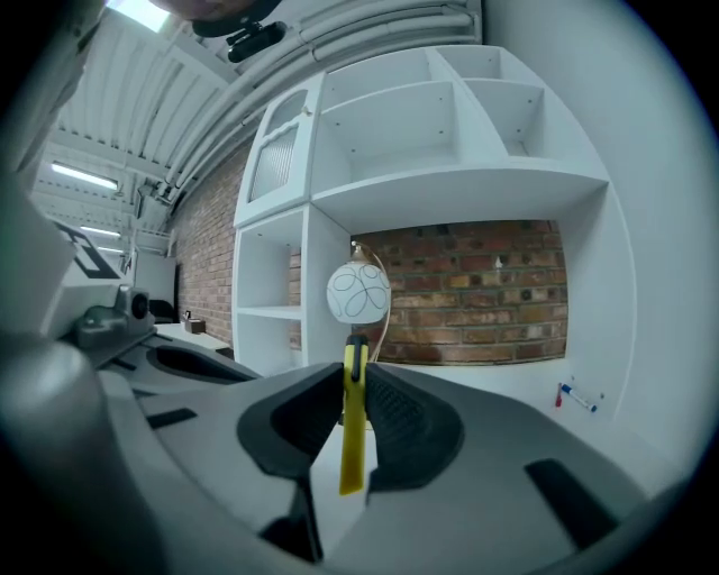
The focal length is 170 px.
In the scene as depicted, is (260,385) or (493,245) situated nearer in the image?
(260,385)

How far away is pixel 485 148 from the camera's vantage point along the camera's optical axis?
0.249m

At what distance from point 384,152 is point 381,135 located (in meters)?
0.080

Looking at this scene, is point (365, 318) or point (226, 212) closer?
point (365, 318)

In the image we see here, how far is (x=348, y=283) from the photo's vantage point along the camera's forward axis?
297 millimetres

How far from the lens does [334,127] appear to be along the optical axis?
1.414ft

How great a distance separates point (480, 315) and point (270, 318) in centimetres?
69.6

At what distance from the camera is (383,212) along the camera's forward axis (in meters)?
0.418

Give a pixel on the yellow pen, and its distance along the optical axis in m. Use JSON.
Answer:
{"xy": [352, 418], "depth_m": 0.098}

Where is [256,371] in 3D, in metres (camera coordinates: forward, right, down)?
(0.466, -0.327, 0.296)

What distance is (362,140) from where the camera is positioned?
495 mm

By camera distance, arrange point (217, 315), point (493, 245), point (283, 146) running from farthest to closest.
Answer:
point (217, 315) > point (493, 245) > point (283, 146)

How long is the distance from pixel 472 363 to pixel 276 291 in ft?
2.344

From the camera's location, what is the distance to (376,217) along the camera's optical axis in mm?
444

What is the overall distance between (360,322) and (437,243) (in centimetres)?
40.1

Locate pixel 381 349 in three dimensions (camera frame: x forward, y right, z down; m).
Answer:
(0.573, 0.086, 0.247)

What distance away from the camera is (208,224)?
1.238 m

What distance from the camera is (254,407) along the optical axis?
1.80 inches
